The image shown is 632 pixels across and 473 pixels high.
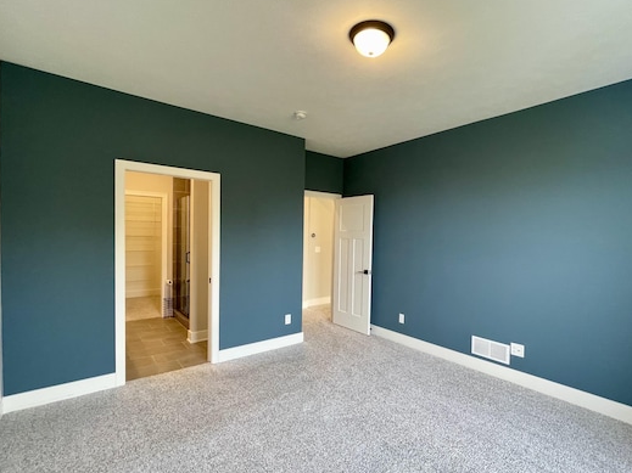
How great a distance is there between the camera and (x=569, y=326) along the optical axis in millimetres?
2690

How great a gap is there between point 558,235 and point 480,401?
5.49ft

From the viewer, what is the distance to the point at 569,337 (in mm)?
2686

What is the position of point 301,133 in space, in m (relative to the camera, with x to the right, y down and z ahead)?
(-0.16, -1.29, 4.12)

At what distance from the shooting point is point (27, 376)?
281cm

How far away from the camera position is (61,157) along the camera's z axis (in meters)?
2.94

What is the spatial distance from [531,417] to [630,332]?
1.04m

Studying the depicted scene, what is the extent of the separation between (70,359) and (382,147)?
4.19 metres

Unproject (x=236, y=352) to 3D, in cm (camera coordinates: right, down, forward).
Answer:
(-89, 134, 382)

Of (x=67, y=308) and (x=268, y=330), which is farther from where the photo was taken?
(x=268, y=330)

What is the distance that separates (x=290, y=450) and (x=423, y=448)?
901 millimetres

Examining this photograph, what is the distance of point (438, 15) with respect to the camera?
183 cm

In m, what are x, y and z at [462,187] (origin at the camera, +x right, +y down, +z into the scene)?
(1.70, -0.56, 3.63)

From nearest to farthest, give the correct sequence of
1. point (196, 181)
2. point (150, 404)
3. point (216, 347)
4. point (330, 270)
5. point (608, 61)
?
1. point (608, 61)
2. point (150, 404)
3. point (216, 347)
4. point (196, 181)
5. point (330, 270)

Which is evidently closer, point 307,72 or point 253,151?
point 307,72

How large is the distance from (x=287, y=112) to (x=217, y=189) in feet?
3.69

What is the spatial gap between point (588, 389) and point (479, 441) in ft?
4.14

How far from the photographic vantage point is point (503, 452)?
2.04 meters

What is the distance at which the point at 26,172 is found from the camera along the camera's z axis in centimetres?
281

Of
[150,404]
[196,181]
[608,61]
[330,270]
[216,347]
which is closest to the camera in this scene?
[608,61]

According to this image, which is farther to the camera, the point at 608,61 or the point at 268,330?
the point at 268,330

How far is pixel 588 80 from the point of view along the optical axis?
2449mm

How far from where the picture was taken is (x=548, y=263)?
9.36ft
